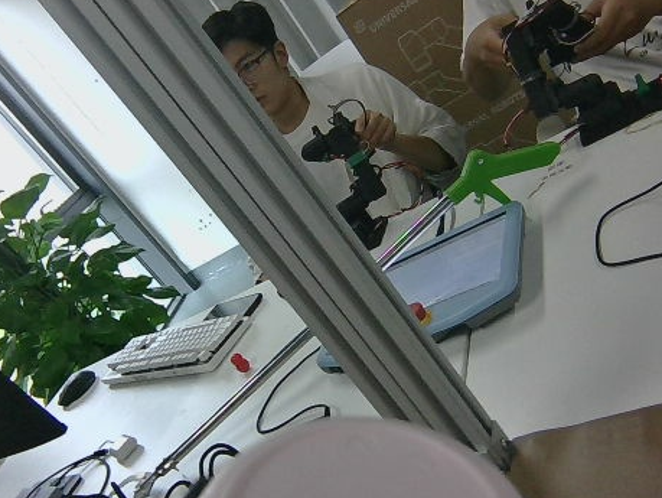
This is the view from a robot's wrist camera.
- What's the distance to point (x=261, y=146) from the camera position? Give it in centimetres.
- It's roughly 40.6 cm from the lens.
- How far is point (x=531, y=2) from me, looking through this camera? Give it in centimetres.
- Point (x=531, y=2) sits about 136.1 cm away.
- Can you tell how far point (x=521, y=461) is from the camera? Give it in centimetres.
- 50.1 cm.
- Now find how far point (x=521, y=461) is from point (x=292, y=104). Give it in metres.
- About 1.167 m, straight-line.
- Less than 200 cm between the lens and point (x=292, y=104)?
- yep
